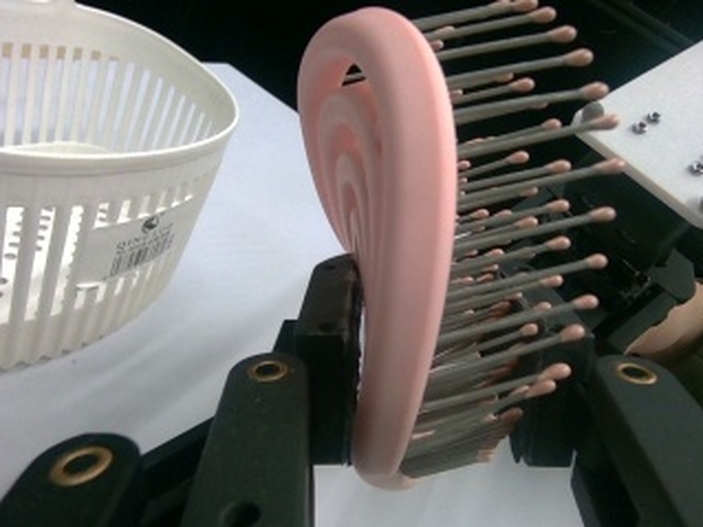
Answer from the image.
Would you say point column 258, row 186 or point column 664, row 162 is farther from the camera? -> point column 258, row 186
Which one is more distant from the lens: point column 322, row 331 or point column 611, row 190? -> point column 611, row 190
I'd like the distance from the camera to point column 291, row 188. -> 41cm
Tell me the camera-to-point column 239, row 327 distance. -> 26cm
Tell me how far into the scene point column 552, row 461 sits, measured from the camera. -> 8cm
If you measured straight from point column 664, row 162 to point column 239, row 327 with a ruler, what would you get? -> 21cm
